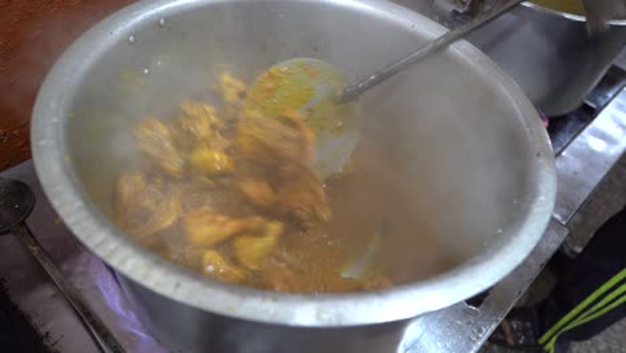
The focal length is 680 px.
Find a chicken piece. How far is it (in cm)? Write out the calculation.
Location: (217, 226)
Endpoints: (185, 229), (264, 223)
Apparent size = √((264 - 185)² + (229 - 223)²) = 79 px
Real size ≈ 8.0 cm
Distance = focal length × real size / apparent size = 680 × 8.0 / 79 = 68.9 cm
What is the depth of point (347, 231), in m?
0.793
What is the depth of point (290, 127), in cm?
78.9
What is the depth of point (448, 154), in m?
0.774
